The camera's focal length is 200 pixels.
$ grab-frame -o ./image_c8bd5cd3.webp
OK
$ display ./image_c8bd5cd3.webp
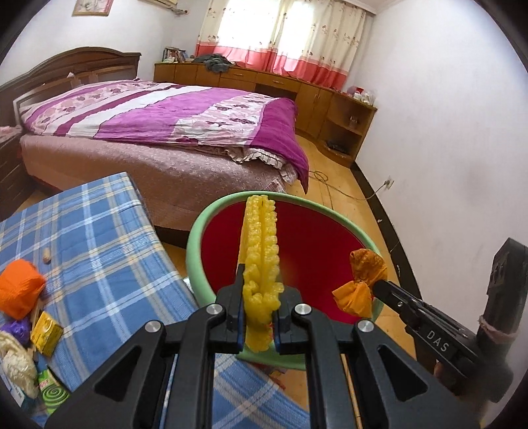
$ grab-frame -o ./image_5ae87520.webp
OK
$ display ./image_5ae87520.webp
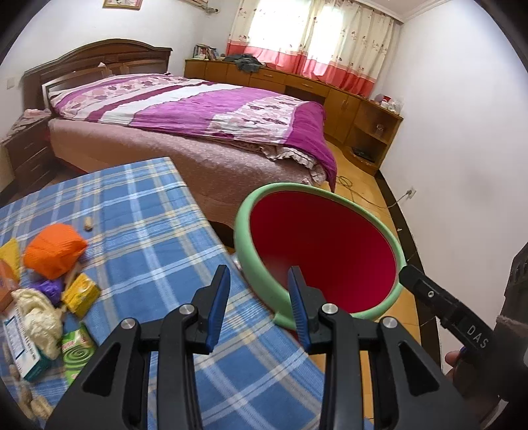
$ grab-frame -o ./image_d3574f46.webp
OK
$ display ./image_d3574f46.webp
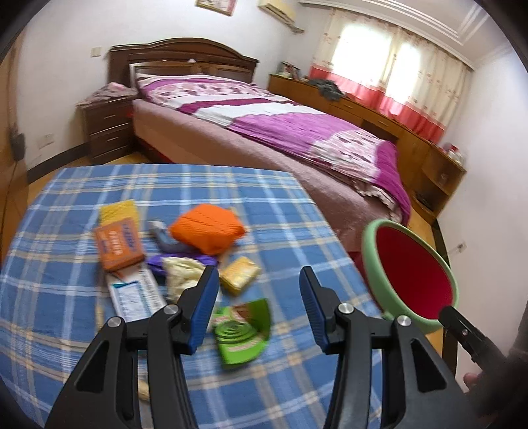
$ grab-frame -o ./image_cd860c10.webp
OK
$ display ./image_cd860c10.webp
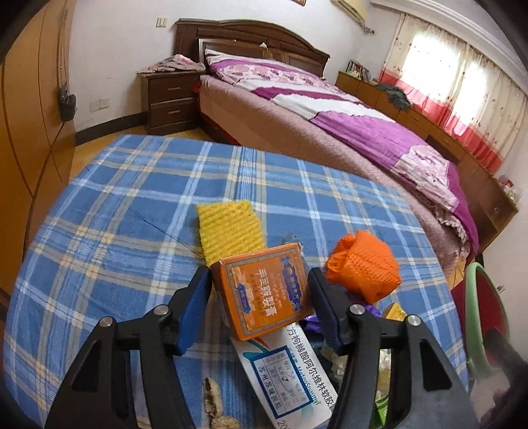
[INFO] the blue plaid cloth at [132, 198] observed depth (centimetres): 19.4
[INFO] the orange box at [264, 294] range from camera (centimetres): 9.9
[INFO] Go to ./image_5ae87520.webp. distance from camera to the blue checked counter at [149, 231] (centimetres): 23.4
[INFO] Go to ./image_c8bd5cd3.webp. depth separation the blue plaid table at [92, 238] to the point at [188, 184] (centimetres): 41.4
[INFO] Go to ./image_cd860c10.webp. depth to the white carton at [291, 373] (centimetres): 10.2
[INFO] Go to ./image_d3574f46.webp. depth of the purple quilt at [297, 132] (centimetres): 88.6
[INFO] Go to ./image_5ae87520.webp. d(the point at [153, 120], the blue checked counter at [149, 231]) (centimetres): 72.6
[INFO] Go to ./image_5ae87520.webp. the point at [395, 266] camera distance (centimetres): 24.0
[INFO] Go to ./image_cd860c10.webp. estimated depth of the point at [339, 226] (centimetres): 24.0
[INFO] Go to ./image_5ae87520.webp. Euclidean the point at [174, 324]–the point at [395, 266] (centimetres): 28.6
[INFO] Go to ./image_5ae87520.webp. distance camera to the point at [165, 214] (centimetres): 26.4
